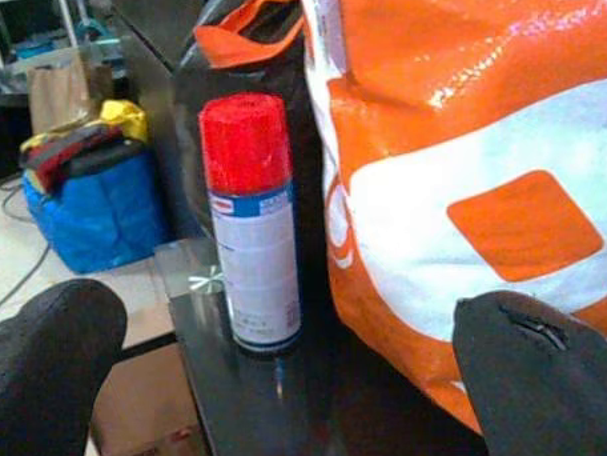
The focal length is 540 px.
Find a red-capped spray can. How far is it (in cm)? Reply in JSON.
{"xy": [250, 224], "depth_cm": 37.2}
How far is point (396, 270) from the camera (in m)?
0.30
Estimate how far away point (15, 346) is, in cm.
7.3
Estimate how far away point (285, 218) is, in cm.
38.1
